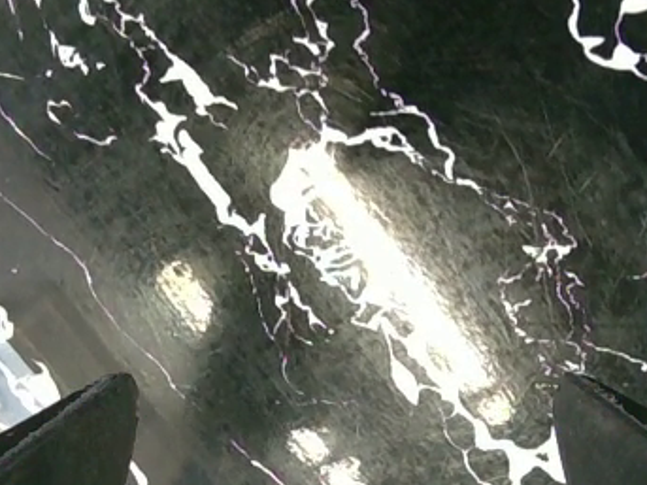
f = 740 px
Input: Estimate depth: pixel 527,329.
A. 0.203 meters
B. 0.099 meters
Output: A. 0.203 meters
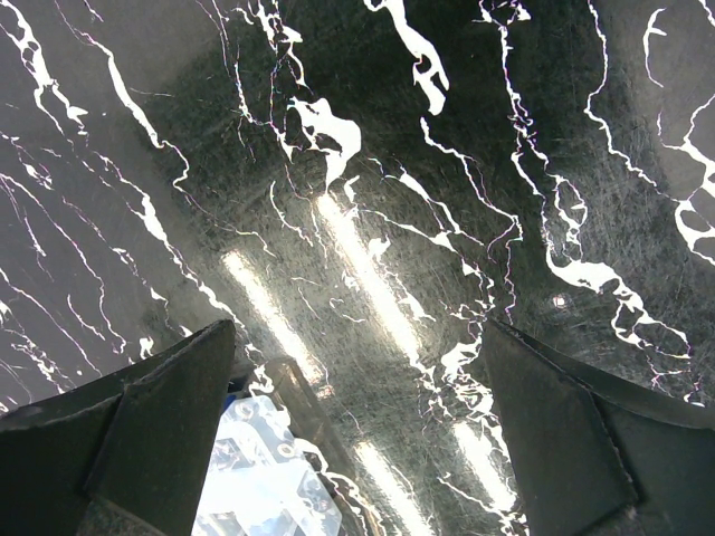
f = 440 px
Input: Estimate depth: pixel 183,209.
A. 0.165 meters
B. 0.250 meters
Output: B. 0.250 meters
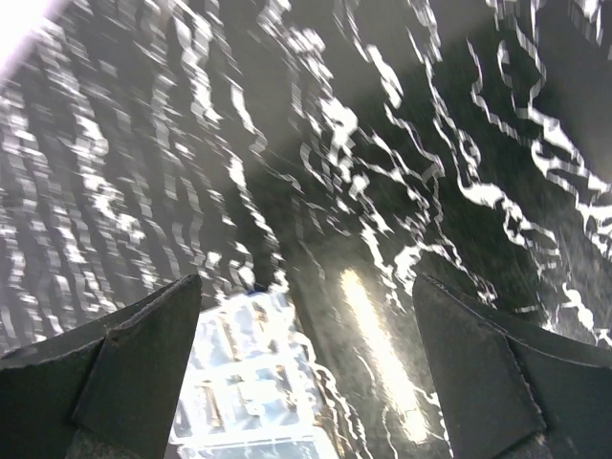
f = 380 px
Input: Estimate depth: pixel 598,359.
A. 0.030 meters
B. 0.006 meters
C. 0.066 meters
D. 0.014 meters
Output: C. 0.066 meters
